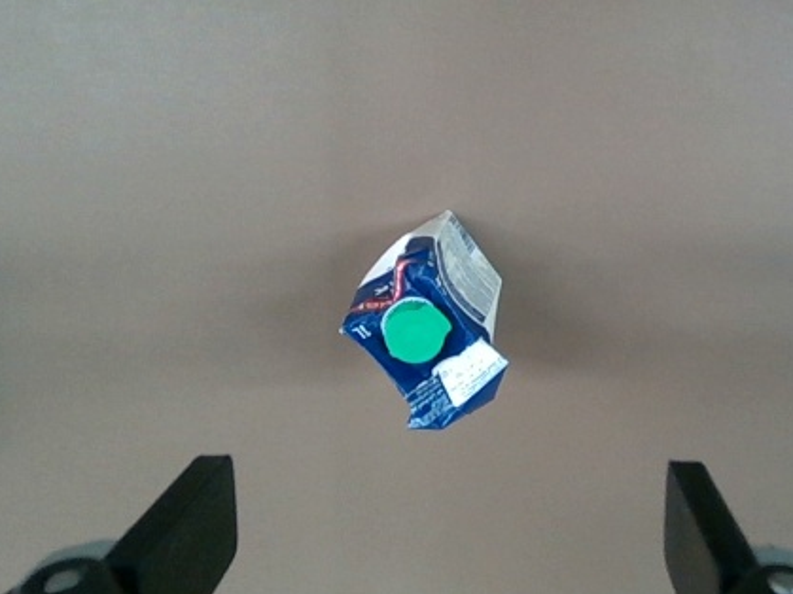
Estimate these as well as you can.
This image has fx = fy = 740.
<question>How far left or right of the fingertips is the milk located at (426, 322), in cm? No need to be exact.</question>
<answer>left by 3 cm</answer>
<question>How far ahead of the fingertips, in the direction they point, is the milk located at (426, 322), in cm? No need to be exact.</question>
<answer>21 cm</answer>
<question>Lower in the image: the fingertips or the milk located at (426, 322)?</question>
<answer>the fingertips</answer>
